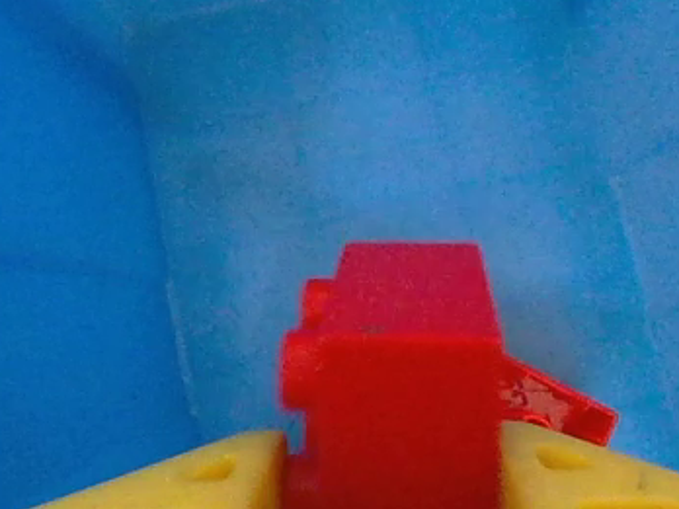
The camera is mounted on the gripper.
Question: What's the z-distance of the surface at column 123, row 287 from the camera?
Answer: About 6.9 inches.

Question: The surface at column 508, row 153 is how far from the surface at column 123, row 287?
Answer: About 4.3 inches.

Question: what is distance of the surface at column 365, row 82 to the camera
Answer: About 8.4 inches.

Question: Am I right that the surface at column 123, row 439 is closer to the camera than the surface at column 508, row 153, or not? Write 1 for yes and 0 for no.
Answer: 1

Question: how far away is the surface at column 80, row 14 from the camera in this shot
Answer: About 7.0 inches.

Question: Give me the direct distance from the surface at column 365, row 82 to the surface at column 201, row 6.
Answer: About 2.0 inches.

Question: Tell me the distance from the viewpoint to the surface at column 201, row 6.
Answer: About 8.4 inches.

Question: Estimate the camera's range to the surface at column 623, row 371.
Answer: About 8.0 inches.

